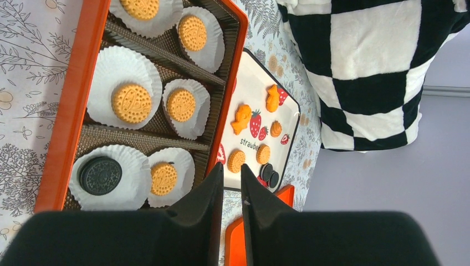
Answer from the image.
Looking at this image, is the orange-yellow cookie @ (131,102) placed to the right or the left of the strawberry-printed tray @ (255,78)? Format: JSON Answer: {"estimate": "left"}
Judging by depth from the camera, is the strawberry-printed tray @ (255,78) farther or closer than the orange-yellow cookie? Format: JSON Answer: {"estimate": "farther"}
